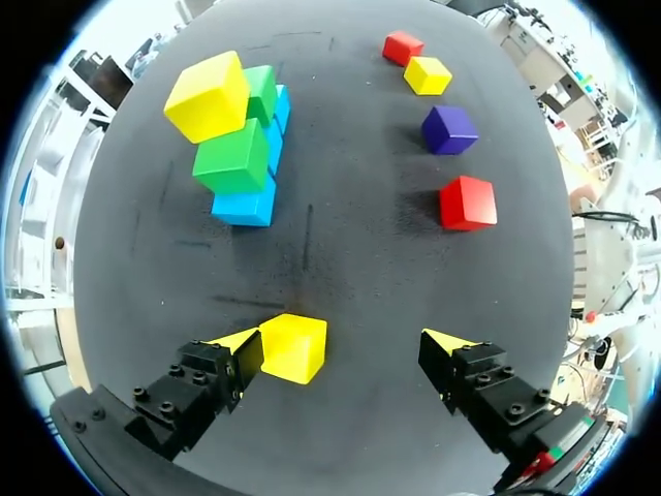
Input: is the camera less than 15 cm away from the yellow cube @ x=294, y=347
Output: Yes
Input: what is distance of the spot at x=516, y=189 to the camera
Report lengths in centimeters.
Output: It's 15.5 cm away.
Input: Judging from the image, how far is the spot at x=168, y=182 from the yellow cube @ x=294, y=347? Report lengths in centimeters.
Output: Straight line: 16.9 cm.
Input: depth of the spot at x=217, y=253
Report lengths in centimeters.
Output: 13.5 cm.
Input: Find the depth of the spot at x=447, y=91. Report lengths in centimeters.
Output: Roughly 16.1 cm from the viewpoint.
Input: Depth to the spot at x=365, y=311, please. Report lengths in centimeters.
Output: 13.8 cm or so.
